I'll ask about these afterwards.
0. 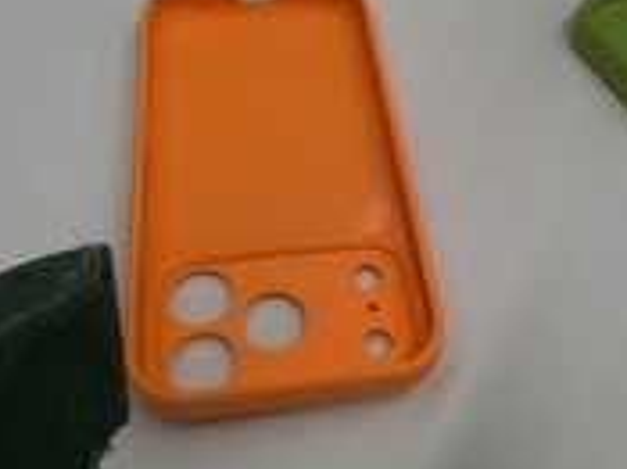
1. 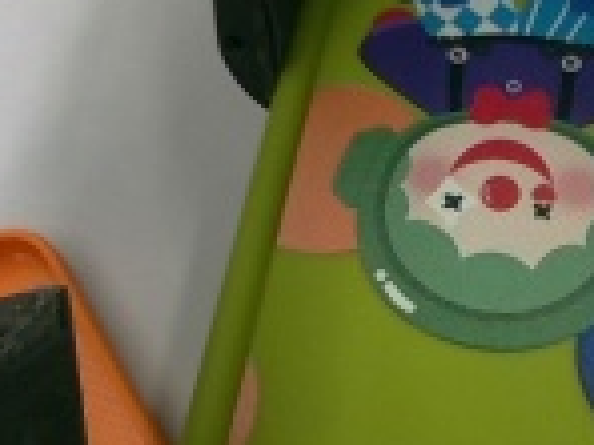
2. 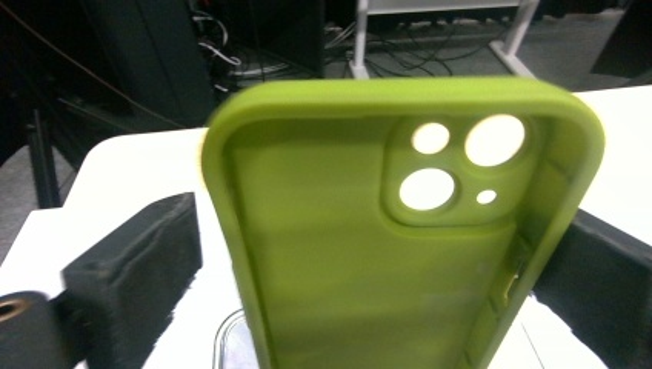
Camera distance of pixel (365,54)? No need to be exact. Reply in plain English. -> Its depth is about 1674 mm.
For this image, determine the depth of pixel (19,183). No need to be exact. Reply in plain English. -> It's about 1170 mm away.
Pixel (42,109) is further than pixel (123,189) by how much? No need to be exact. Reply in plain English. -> by 635 mm
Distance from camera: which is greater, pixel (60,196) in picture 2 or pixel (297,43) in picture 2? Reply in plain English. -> Pixel (297,43) in picture 2 is the more distant one.
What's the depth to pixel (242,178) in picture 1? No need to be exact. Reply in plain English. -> Its depth is about 229 mm.
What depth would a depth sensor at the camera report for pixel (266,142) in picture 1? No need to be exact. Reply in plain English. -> That's 138 mm.
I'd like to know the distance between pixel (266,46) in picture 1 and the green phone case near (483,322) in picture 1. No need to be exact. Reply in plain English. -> I'd say 57 mm.
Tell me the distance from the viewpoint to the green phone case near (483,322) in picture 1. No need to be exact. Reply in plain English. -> Looks like 116 mm.
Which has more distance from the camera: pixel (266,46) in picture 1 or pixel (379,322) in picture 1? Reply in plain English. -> Pixel (266,46) in picture 1 is more distant.
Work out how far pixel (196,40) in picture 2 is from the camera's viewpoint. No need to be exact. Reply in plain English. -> 1029 mm from the camera.
